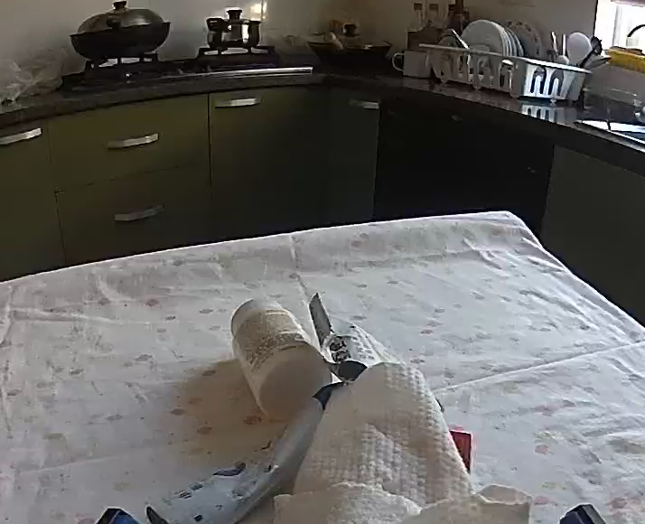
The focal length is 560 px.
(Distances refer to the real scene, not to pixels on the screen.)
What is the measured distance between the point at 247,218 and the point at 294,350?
57.25 inches

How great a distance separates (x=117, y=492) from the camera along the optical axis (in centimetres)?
26.0

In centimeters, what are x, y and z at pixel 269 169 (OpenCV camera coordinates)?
(-16.3, -29.1, 171.4)

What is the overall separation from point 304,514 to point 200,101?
148.1cm

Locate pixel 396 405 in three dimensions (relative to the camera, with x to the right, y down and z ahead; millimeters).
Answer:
(36, 69, 261)

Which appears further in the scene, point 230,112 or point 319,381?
point 230,112

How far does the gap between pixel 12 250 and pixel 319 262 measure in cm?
123.6

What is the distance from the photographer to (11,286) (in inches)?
16.78

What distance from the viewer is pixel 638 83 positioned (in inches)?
52.37

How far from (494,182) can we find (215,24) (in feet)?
3.523

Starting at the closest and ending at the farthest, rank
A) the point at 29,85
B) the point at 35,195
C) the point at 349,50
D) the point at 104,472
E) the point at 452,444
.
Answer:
the point at 452,444, the point at 104,472, the point at 35,195, the point at 29,85, the point at 349,50

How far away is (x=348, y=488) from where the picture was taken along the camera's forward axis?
220 millimetres

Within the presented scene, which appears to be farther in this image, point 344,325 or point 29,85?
point 29,85

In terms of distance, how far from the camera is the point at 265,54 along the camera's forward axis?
70.54 inches

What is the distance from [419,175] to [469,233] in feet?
2.897

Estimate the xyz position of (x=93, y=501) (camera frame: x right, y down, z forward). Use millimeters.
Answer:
(-122, 120, 253)

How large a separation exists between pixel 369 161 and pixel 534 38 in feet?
2.234

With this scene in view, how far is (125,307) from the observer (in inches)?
17.04

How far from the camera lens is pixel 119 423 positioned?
0.313 meters

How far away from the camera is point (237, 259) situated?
487 mm

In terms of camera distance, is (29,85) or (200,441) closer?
(200,441)

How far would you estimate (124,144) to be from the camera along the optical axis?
57.78 inches

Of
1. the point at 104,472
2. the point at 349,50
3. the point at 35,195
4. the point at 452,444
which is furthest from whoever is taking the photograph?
the point at 349,50
